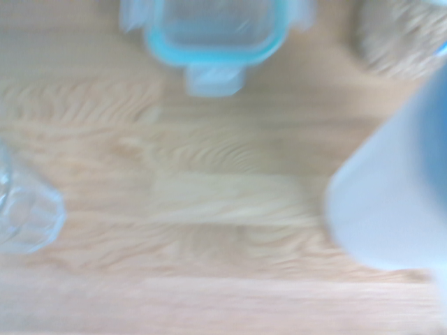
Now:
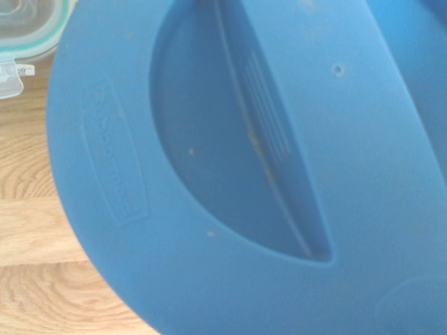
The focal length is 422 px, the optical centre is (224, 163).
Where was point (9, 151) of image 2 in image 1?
[208, 135]
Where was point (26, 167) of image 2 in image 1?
[220, 149]
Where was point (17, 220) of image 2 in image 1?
[212, 189]
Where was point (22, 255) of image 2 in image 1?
[215, 216]
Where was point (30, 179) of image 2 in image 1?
[223, 158]
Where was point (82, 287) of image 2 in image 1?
[261, 246]
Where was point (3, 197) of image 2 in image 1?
[201, 171]
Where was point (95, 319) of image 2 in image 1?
[270, 272]
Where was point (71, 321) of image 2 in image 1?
[251, 271]
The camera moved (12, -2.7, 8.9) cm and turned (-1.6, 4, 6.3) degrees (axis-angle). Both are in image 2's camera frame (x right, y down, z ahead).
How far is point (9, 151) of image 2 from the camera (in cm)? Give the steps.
Same point in image 1: (208, 135)
Lens distortion: small
Without the rotation = (208, 135) rotated by (1.6, -4, -6.3) degrees = (175, 127)
Shift in x = 175 - 9 = 166 px
Pixels from centre = 175 - 224 = -49 px
Depth = (focal length * move right - pixels from centre * move ahead) / shift = (422 * 12 - (-49) * 8.9) / 166 = (5064 - (-436.1)) / 166 = 5500.1 / 166 = 33.1 cm
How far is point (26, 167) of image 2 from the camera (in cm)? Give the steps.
Same point in image 1: (220, 149)
Lens distortion: small
Without the rotation = (220, 149) rotated by (1.6, -4, -6.3) degrees = (188, 139)
Shift in x = 188 - 26 = 162 px
Pixels from centre = 188 - 224 = -36 px
Depth = (focal length * move right - pixels from centre * move ahead) / shift = (422 * 12 - (-36) * 8.9) / 162 = (5064 - (-320.4)) / 162 = 5384.4 / 162 = 33.2 cm
